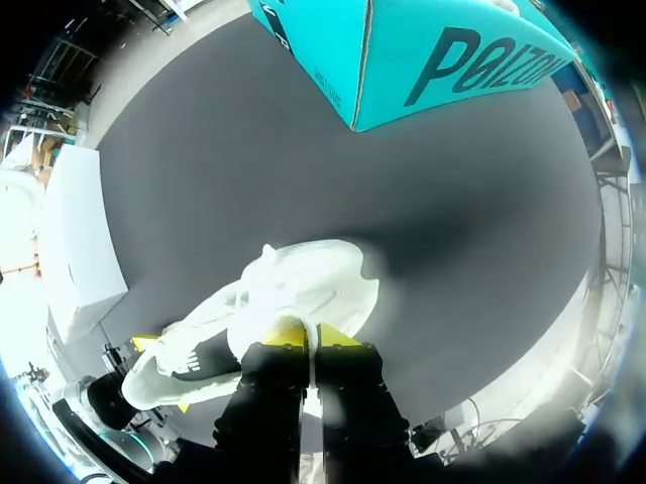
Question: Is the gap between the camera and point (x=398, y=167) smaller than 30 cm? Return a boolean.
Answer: True

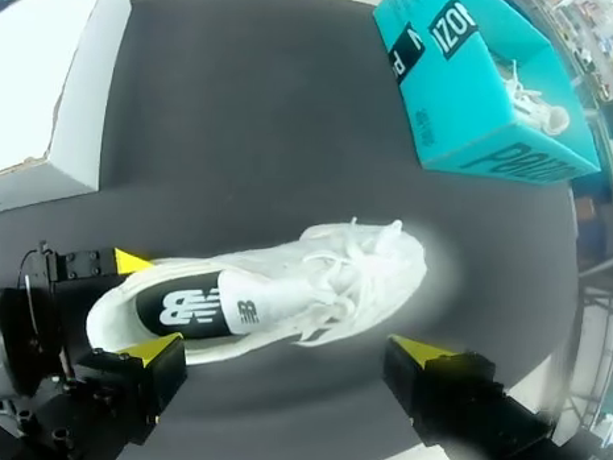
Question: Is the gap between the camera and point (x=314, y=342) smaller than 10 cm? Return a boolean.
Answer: False

